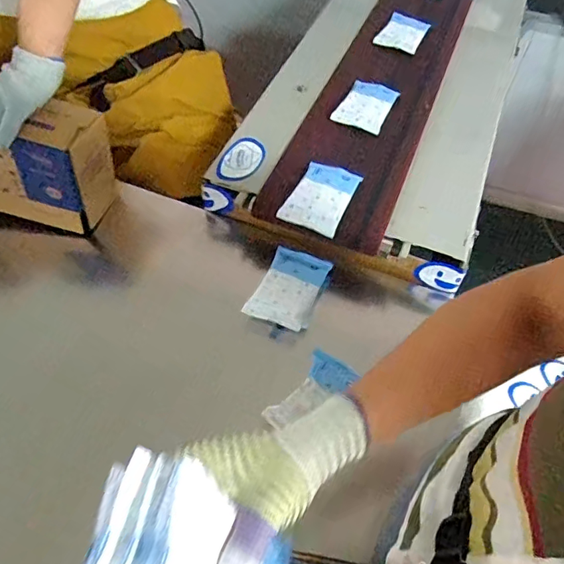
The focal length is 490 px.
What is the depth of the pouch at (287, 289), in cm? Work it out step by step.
Opposite edges: (304, 253), (272, 324)
Physical span ≈ 11.5 cm
Apparent span = √((304 - 272)² + (324 - 253)²) = 78 px
Depth = focal length × physical span / apparent span = 490 × 11.5 / 78 = 72.2 cm
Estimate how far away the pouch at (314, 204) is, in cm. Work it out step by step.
Opposite edges: (334, 166), (303, 227)
Physical span ≈ 10.2 cm
Apparent span = √((334 - 303)² + (227 - 166)²) = 68 px
Depth = focal length × physical span / apparent span = 490 × 10.2 / 68 = 73.5 cm
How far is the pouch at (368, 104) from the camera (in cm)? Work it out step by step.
Opposite edges: (377, 83), (353, 127)
Physical span ≈ 9.1 cm
Apparent span = √((377 - 353)² + (127 - 83)²) = 50 px
Depth = focal length × physical span / apparent span = 490 × 9.1 / 50 = 89.2 cm
